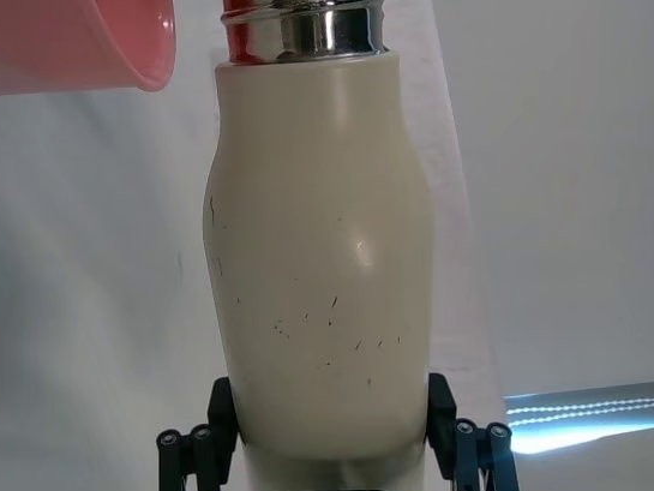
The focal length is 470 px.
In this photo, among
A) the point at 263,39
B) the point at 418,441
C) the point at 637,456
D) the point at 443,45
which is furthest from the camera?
the point at 637,456

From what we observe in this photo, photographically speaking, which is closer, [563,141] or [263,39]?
[263,39]

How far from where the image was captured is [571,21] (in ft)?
2.322

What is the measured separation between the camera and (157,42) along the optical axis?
13.6 centimetres

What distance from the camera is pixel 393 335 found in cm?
12.7

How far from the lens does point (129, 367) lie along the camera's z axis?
26.9cm

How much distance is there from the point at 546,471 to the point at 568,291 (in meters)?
0.299

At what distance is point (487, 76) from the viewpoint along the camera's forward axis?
710 mm

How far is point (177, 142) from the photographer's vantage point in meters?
0.424

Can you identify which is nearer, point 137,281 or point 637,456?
point 137,281

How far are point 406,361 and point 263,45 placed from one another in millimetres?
92

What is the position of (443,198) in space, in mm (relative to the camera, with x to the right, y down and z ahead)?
(146, -59, 599)

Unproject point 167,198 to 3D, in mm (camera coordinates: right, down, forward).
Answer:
(-129, -38, 377)

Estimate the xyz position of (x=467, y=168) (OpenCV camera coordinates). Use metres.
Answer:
(0.213, -0.117, 0.724)

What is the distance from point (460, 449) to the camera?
0.470 feet

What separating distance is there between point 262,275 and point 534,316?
0.739 m

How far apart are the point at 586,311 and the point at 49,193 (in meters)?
0.786

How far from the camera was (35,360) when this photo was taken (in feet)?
0.612

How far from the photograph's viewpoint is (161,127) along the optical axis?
1.253ft

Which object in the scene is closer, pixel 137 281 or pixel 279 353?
pixel 279 353

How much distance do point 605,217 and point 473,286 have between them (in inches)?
12.66

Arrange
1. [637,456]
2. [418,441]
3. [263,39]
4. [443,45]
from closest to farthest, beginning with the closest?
1. [263,39]
2. [418,441]
3. [443,45]
4. [637,456]
